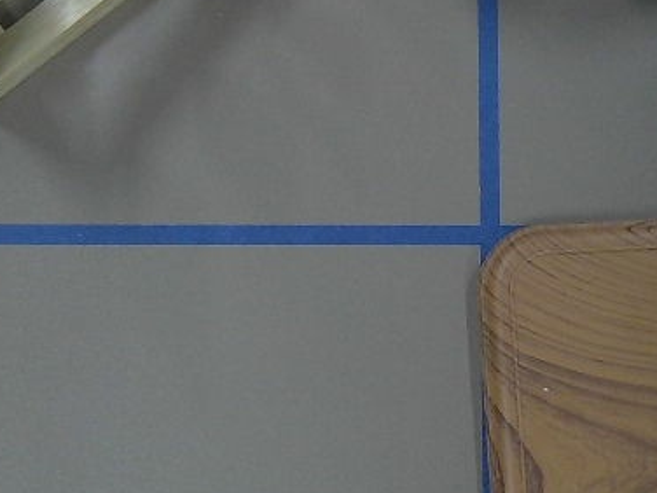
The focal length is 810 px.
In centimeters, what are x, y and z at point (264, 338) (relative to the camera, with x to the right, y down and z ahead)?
(-3.1, 4.5, 40.3)

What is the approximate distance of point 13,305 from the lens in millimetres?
410

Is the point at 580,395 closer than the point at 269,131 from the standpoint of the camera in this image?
Yes

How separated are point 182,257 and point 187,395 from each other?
6.8 centimetres

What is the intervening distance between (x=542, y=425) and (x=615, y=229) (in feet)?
0.33

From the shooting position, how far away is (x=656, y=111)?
0.40 metres

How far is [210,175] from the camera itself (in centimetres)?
40.9

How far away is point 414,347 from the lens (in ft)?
1.31

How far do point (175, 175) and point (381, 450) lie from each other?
169mm

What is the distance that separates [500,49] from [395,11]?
0.186ft

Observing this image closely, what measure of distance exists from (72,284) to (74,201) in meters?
0.04

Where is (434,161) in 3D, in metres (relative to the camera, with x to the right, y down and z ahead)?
(0.053, -0.042, 0.404)

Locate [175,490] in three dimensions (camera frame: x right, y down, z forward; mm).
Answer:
(-74, 118, 401)

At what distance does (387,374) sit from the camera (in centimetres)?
39.9

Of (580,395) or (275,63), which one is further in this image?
(275,63)

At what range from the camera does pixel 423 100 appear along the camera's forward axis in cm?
40.6

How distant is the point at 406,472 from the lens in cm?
39.6

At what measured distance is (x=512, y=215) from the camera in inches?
15.78

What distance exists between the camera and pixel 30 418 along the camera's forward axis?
406 mm

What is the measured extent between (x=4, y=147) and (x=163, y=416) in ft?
0.51
